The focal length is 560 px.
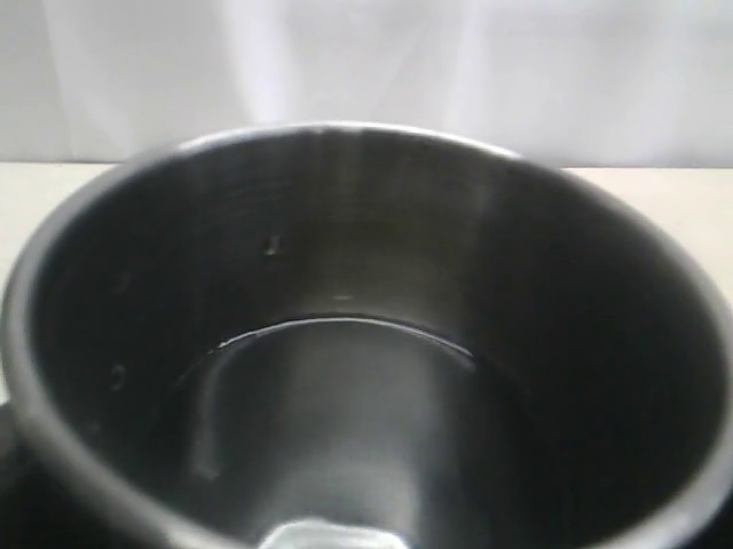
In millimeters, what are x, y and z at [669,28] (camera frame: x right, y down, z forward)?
(226, -164, 422)

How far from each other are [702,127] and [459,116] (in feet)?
0.71

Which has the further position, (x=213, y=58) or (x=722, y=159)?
(x=722, y=159)

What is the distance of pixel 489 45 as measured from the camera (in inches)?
15.96

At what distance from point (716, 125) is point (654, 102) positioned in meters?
0.07

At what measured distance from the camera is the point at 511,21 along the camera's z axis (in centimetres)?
39.9

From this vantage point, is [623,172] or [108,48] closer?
[108,48]

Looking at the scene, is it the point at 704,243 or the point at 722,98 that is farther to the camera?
the point at 722,98

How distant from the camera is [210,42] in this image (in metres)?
0.37

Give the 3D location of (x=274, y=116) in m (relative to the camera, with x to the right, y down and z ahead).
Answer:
(-0.065, -0.095, 0.404)

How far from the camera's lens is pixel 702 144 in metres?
0.49

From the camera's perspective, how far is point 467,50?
15.93 inches

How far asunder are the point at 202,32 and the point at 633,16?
30.5cm

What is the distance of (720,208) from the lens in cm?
42.0

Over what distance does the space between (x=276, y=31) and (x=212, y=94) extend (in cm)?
6.1

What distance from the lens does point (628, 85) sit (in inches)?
17.44

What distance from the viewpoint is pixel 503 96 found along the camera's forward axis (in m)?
0.43
